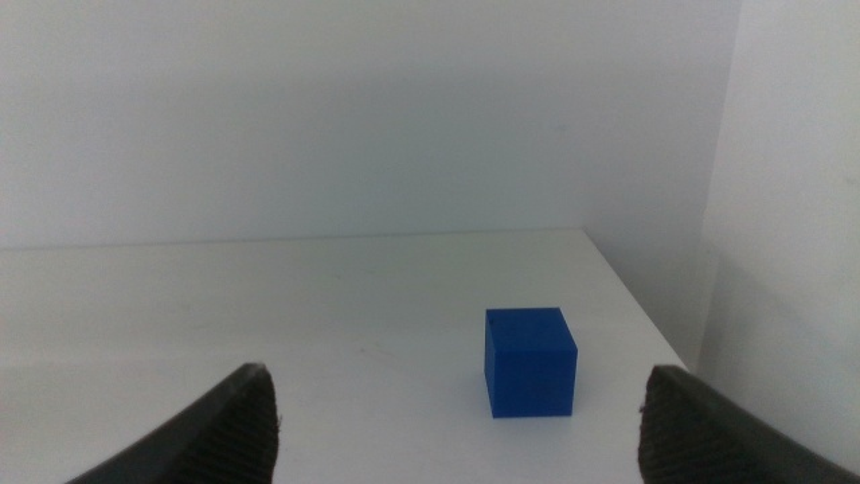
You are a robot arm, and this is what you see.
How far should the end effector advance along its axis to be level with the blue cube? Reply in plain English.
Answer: That'd be 8.6 inches.
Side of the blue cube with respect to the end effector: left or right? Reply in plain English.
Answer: I'd say right.
